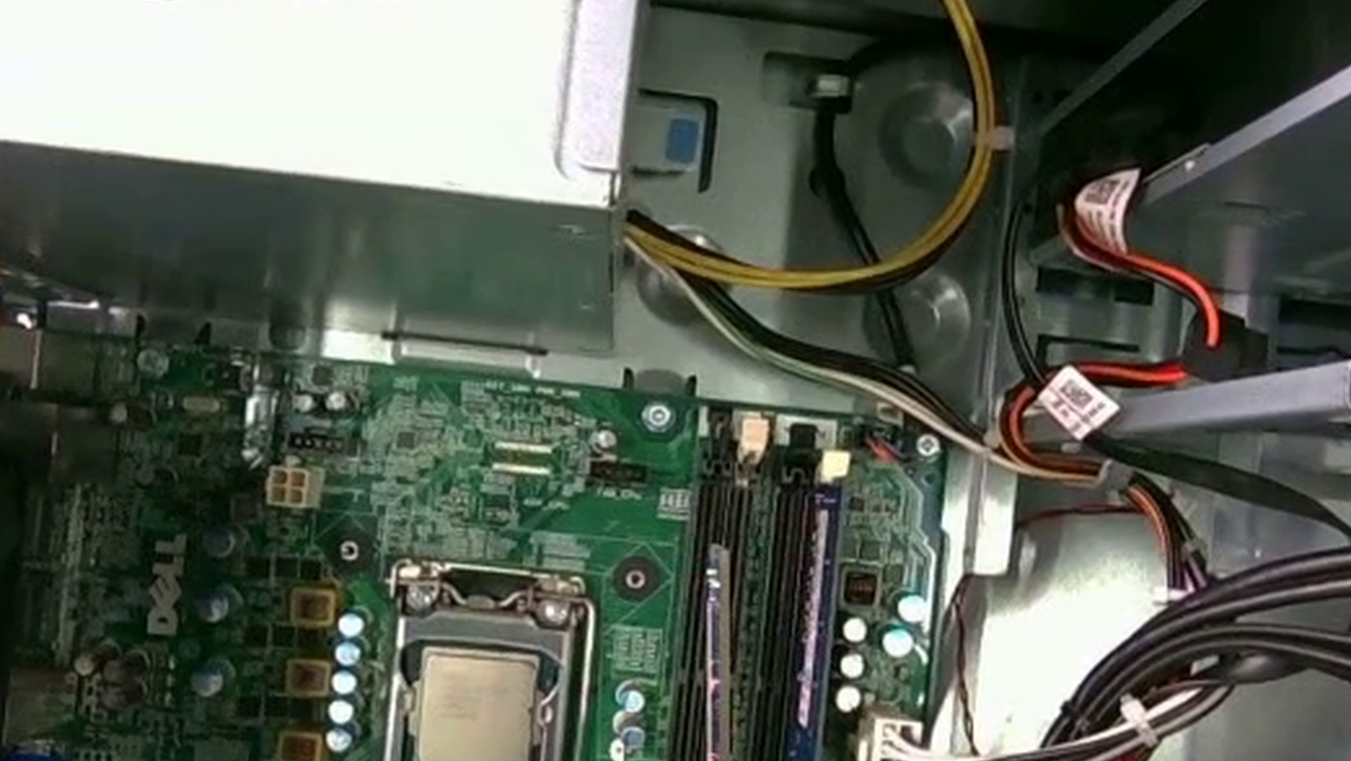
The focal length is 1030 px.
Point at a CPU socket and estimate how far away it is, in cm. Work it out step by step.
Pixel: (495, 643)
Edges: (392, 701), (581, 709)
Size in pixels = √((581 - 392)² + (709 - 701)²) = 189 px
Actual size ≈ 4.9 cm
Depth = focal length · actual size / size in pixels = 1030 · 4.9 / 189 = 26.7 cm
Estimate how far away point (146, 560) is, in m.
0.266
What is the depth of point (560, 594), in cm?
27.0
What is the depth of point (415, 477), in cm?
27.0
